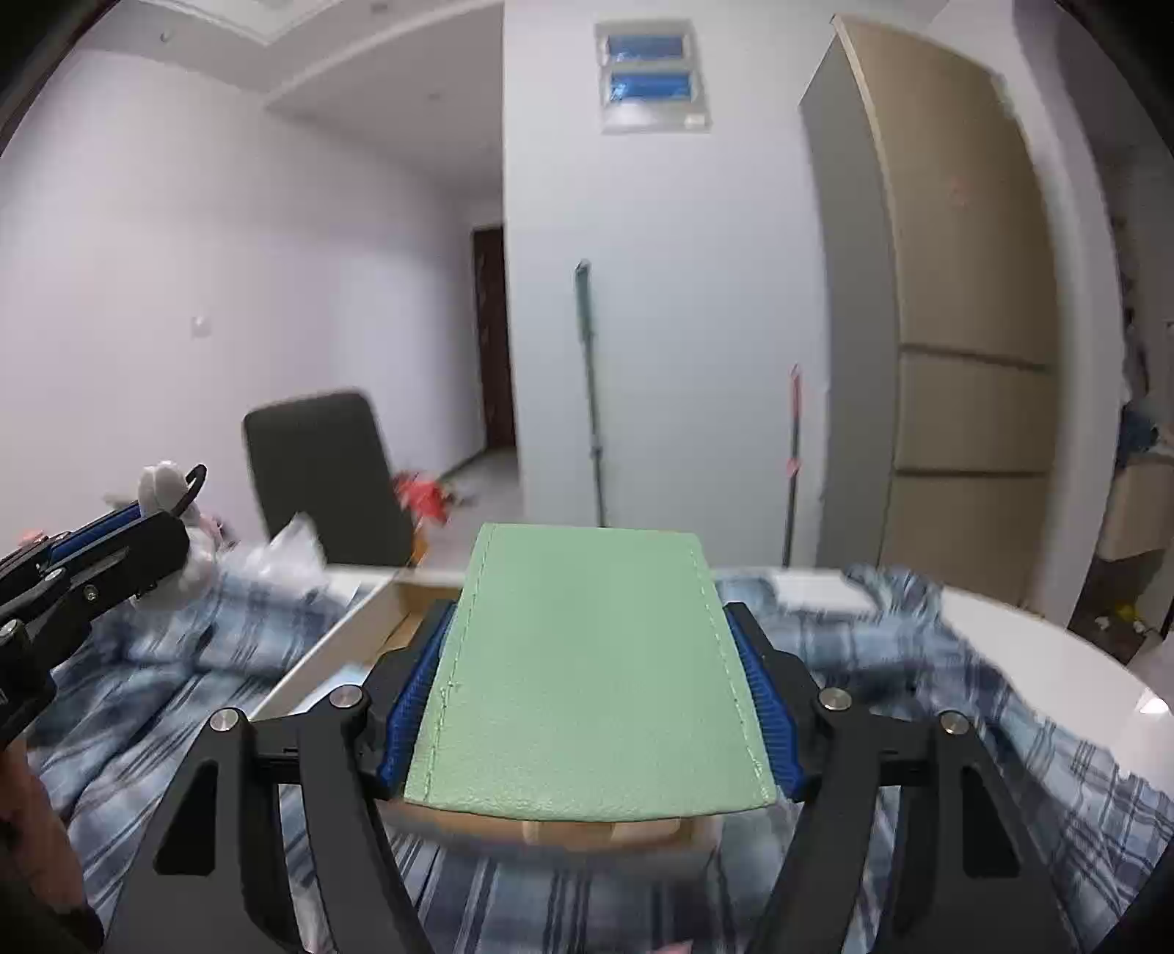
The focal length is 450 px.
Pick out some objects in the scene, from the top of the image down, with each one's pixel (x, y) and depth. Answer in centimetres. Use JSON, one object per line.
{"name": "brown wooden door", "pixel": [488, 244], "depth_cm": 366.0}
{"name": "dark gray chair", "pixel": [323, 457], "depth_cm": 93.0}
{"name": "white plastic bag", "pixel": [293, 562], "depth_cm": 38.7}
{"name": "white open box", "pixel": [387, 618], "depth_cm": 31.7}

